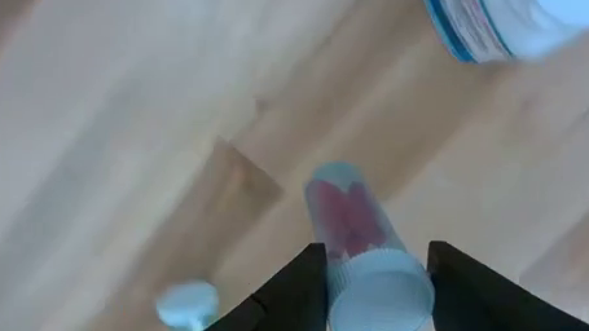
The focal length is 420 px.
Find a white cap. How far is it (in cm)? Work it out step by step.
Pixel: (379, 285)
Endpoints: (330, 301), (434, 297)
Size in the image = sqrt((434 - 330)^2 + (301 - 297)^2) = 104 px
Physical size: about 2.4 cm
Distance from the camera = focal length * physical size / size in the image = 420 * 2.4 / 104 = 9.7 cm
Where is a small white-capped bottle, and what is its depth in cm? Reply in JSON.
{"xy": [515, 3], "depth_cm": 12.2}
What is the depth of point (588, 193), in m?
0.22
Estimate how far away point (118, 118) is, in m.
0.19
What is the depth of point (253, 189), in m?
0.20
